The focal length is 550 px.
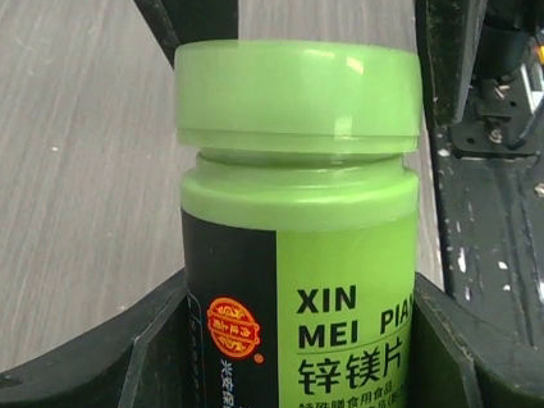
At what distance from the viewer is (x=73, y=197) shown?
413 millimetres

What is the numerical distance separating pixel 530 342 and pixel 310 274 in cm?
31.2

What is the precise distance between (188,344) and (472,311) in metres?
0.29

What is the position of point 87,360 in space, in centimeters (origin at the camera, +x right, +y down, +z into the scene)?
(-2.7, 2.3, 8.3)

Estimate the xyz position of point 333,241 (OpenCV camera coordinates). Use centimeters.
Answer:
(1.1, 0.6, 9.5)

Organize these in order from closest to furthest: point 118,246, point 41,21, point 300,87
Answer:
point 300,87, point 118,246, point 41,21

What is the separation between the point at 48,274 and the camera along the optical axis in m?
0.38

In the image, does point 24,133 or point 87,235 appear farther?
point 24,133

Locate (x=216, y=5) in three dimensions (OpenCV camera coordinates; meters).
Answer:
(-0.013, -0.046, 0.131)

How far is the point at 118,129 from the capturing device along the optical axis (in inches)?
17.56

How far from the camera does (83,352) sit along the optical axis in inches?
3.40

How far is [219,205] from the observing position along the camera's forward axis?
9.8 cm

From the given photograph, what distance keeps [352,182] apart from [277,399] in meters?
0.04

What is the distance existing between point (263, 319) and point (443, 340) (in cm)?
3.2

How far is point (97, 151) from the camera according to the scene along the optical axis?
0.43 meters

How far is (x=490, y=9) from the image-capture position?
1.303 feet

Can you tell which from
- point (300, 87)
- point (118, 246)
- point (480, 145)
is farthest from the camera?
point (480, 145)

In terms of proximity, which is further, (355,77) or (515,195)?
(515,195)

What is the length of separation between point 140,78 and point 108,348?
0.42 metres

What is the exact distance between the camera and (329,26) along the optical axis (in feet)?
1.67

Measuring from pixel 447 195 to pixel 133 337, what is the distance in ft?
1.16

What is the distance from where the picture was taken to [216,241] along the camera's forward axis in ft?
0.33

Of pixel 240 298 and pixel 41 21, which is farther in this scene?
pixel 41 21
